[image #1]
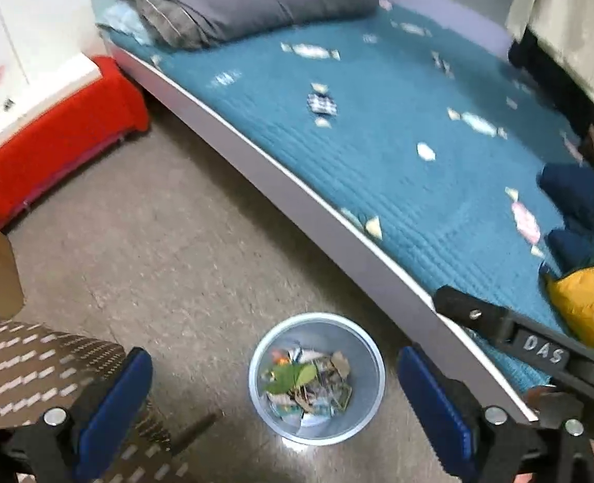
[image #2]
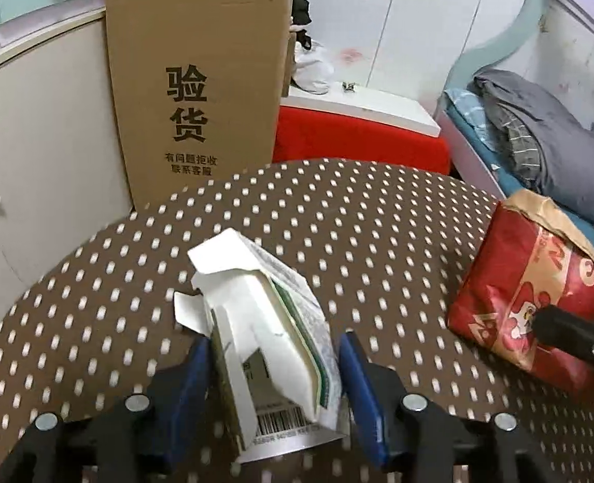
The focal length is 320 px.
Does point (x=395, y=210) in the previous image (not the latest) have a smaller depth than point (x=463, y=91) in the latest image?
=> Yes
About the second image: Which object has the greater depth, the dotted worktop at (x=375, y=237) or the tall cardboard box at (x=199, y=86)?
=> tall cardboard box
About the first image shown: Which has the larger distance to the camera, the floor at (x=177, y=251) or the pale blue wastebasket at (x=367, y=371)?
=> floor
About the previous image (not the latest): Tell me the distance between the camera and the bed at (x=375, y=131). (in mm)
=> 623
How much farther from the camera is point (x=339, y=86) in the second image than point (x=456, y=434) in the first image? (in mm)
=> 1210
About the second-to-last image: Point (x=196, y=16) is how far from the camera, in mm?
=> 685
